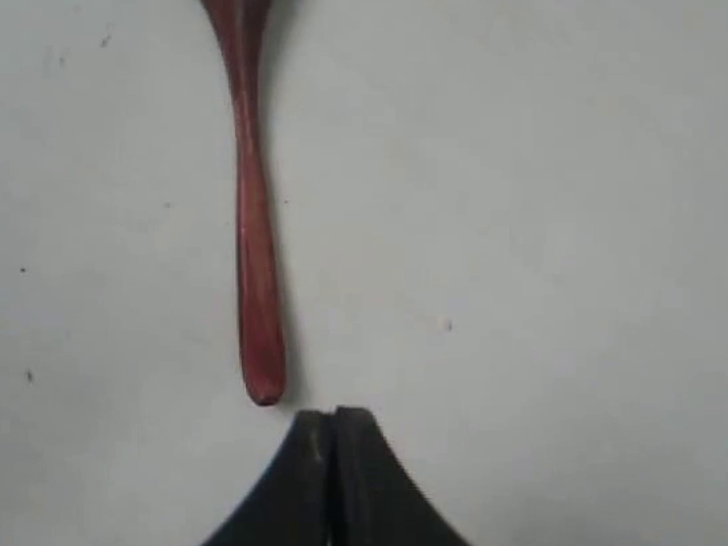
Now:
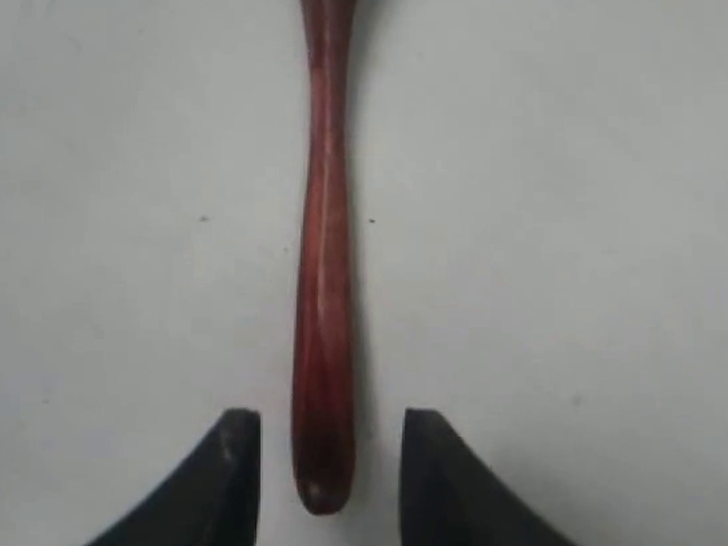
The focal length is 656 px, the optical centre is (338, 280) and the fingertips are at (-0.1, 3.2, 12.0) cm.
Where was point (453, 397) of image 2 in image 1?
[358, 328]
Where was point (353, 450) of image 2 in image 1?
[284, 359]
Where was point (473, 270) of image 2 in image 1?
[364, 234]
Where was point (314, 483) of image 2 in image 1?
[258, 384]
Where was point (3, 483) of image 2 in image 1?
[40, 397]
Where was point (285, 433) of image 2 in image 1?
[235, 351]
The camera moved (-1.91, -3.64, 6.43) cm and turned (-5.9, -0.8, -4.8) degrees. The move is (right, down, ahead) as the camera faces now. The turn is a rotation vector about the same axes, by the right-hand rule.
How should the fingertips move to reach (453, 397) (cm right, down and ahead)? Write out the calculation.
Same point in image 1: (358, 328)
Lens distortion: small
With the camera's turn undone = (358, 328) rotated by (5.9, 0.8, 4.8) degrees = (366, 262)
Shift in y = 262 - 397 = -135 px
Pixels from centre = 262 - 280 = -18 px
Depth = (focal length * move down - pixels from centre * move ahead) / shift = (656 * (-3.64) - (-18) * 6.43) / (-135) = (-2387.84 - (-115.74)) / (-135) = -2272.1 / (-135) = 16.8 cm
Right of the camera = (x - centre x) * depth / focal length = (453 - 338) * 16.8 / 656 = 2.9 cm
Down from the camera = (y - centre y) * depth / focal length = (397 - 280) * 16.8 / 656 = 3.0 cm
From the fingertips = (right, down, depth) - fingertips = (2.9, 3.0, 16.8) - (-0.1, 3.2, 12.0) = (3.0, -0.2, 4.8) cm
Between the fingers? no
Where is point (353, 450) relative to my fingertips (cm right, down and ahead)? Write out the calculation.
Same point in image 1: (284, 359)
Lens distortion: small
With the camera's turn undone = (284, 359) rotated by (5.9, 0.8, 4.8) degrees = (290, 287)
Shift in y = 287 - 450 = -163 px
Pixels from centre = 287 - 280 = 7 px
Depth = (focal length * move down - pixels from centre * move ahead) / shift = (656 * (-3.64) - 7 * 6.43) / (-163) = (-2387.84 - 45.01) / (-163) = -2432.85 / (-163) = 14.9 cm
Right of the camera = (x - centre x) * depth / focal length = (353 - 338) * 14.9 / 656 = 0.3 cm
Down from the camera = (y - centre y) * depth / focal length = (450 - 280) * 14.9 / 656 = 3.9 cm
From the fingertips = (right, down, depth) - fingertips = (0.3, 3.9, 14.9) - (-0.1, 3.2, 12.0) = (0.4, 0.7, 2.9) cm
Between the fingers? no
